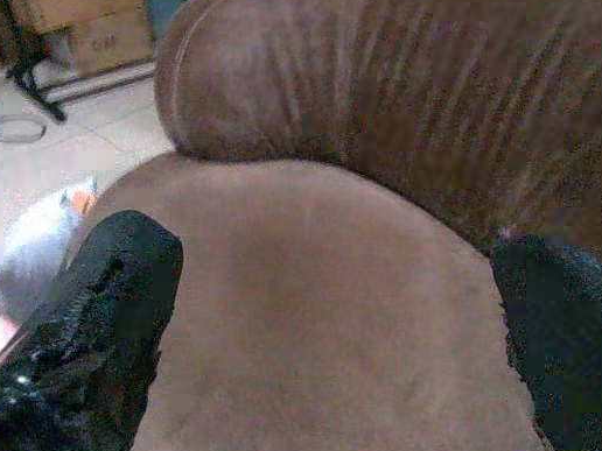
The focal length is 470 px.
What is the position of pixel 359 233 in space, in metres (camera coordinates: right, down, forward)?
(0.081, 0.011, 0.648)

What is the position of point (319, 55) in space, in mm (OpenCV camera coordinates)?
(28, -265, 721)

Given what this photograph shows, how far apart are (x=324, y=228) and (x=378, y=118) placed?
20.4 cm

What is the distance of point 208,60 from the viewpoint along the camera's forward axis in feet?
2.309

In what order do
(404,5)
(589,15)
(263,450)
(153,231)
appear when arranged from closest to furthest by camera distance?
(153,231)
(263,450)
(589,15)
(404,5)

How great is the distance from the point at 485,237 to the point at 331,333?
27.8cm

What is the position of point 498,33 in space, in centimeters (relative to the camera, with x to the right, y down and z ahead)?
(25.6, -24.8, 59.5)

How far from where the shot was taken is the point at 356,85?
0.721 metres

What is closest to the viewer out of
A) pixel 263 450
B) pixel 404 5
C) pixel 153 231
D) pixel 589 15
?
pixel 153 231

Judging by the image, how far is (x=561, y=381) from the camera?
0.267 ft

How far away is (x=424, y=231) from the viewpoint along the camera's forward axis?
67.9cm

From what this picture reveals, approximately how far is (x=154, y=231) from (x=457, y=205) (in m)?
0.634

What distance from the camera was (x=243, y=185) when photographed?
0.718 meters

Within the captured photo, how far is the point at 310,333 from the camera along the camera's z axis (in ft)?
1.672

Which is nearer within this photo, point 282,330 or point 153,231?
point 153,231

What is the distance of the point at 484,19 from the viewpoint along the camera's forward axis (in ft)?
1.989

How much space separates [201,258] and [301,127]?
309 mm

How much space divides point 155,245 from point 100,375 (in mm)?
28

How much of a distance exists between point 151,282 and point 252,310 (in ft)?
1.478

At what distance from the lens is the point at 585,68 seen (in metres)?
0.528

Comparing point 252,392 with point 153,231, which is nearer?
point 153,231

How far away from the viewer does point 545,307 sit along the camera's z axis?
0.280ft
